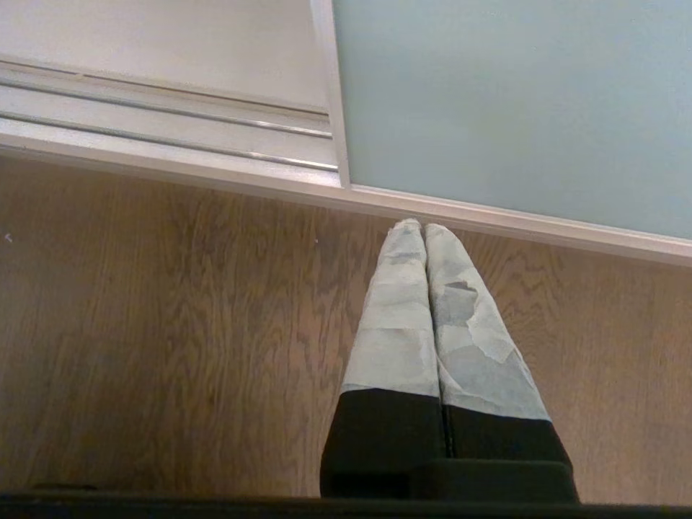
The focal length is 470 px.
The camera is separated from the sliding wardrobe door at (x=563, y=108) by 29.8 cm.
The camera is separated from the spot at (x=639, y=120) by 29.5 cm.
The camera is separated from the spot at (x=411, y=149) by 41.9 cm.
